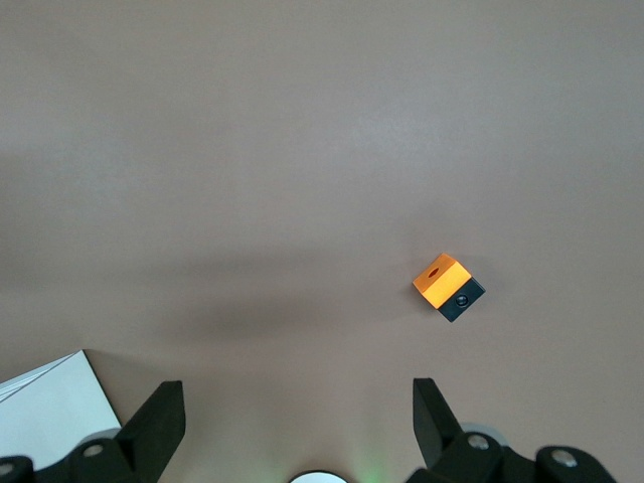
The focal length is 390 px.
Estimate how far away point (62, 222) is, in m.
0.65
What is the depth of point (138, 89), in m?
0.61
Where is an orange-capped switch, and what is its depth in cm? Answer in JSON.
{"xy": [446, 284], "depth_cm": 57.4}
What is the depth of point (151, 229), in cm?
64.8
